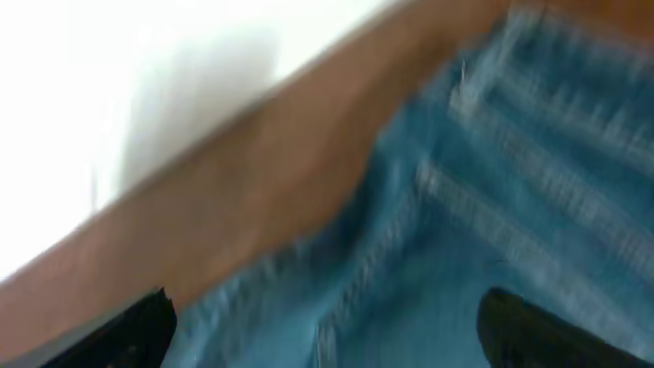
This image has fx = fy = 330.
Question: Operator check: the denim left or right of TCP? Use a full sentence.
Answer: In this image, the denim sits on the gripper's right.

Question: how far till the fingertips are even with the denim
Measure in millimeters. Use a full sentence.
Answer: Only counting the approach direction, the denim is forward of the fingertip plane by 120 mm.

